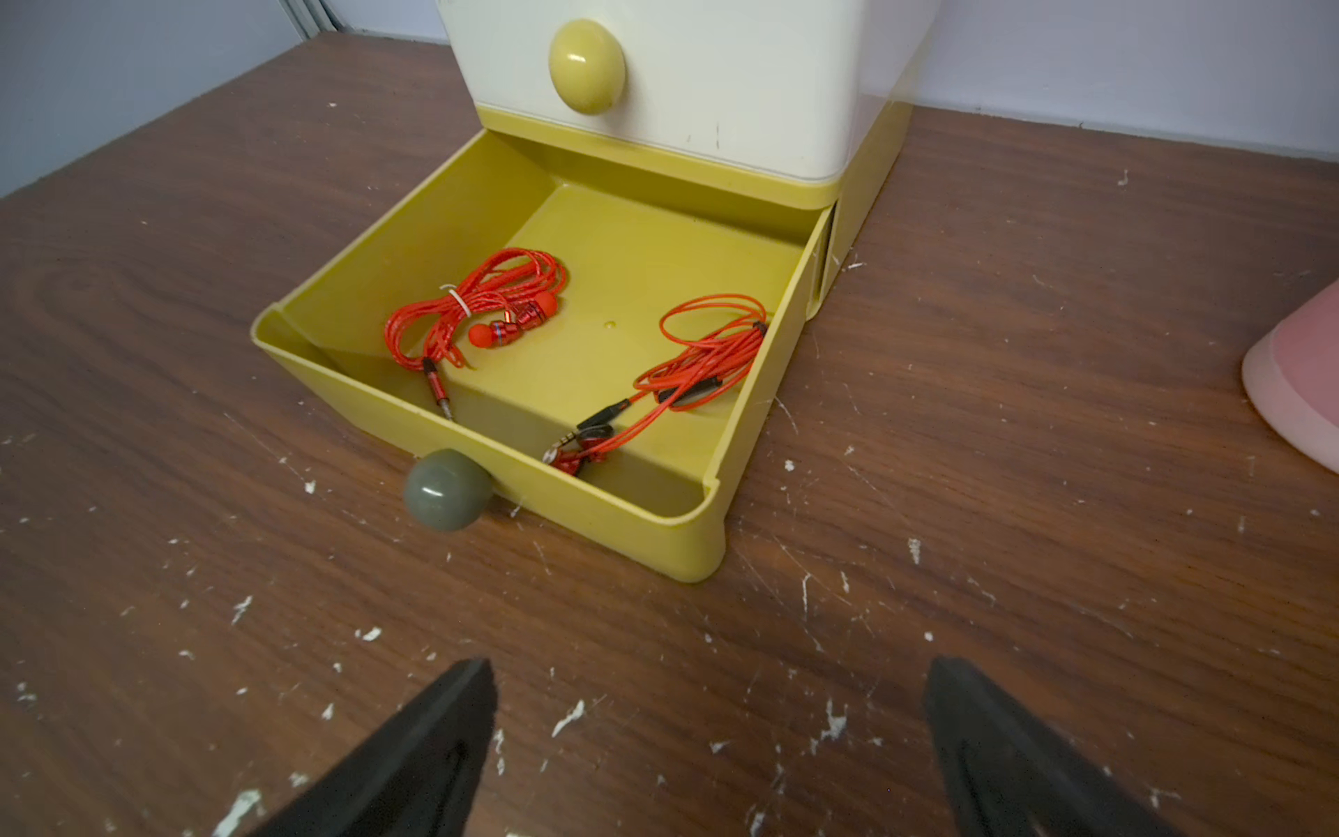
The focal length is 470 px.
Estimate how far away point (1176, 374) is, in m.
0.226
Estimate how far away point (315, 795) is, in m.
0.067
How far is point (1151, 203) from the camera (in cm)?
29.8
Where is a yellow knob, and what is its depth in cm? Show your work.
Position in the image: (588, 71)
Opposite edges: (550, 73), (623, 60)
Apparent size = sqrt((623 - 550)^2 + (73 - 60)^2) = 74 px
Physical size ≈ 2.9 cm
Distance from the camera = focal length * physical size / apparent size = 470 * 2.9 / 74 = 18.4 cm
